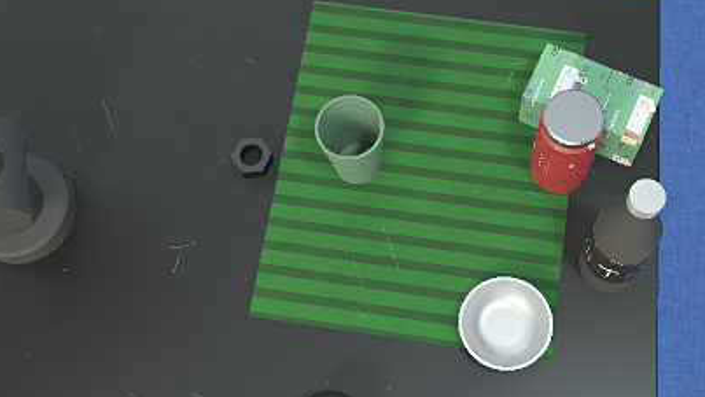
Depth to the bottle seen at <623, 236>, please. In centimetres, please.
93.8 cm.

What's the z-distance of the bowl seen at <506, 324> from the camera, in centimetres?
108.5 cm.

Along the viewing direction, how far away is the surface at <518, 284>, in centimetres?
107.8 cm.

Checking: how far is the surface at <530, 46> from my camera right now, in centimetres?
118.0 cm.

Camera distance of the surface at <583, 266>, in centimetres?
107.8 cm.

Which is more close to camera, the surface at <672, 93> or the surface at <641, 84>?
The surface at <641, 84>.

